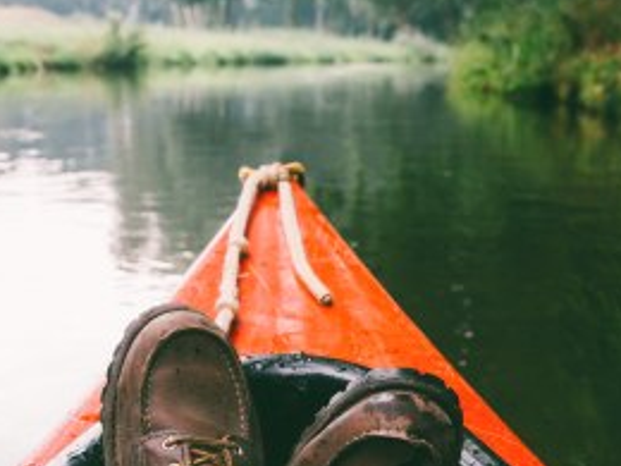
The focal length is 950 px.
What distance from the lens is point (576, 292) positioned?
4778mm

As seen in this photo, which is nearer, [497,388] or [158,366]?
[158,366]

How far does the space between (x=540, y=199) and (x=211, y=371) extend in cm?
601

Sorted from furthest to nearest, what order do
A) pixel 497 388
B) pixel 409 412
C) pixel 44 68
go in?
1. pixel 44 68
2. pixel 497 388
3. pixel 409 412

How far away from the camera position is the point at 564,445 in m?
3.01

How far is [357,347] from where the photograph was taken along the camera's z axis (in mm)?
2255

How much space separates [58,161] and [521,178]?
452 centimetres

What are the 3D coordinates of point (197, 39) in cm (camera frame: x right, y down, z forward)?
(-484, -808, 4153)

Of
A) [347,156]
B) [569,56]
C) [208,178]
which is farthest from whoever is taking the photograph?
[569,56]

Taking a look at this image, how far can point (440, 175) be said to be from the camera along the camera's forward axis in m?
8.59

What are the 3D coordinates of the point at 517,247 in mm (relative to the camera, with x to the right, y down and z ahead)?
(1221, 96, 5737)

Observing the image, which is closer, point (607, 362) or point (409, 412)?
point (409, 412)

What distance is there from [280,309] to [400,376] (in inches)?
41.3

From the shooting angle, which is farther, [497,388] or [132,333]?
[497,388]

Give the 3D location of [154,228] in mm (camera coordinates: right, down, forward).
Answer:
(-1036, -23, 6315)

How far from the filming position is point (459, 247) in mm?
5732

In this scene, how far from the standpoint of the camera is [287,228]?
9.63 ft

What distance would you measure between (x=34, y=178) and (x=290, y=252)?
617cm

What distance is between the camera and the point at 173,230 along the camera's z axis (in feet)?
20.5

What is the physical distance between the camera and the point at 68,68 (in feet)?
99.4

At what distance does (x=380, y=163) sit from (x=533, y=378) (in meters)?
6.09

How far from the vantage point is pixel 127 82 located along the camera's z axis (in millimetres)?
26082

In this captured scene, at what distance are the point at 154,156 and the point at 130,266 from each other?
5009mm
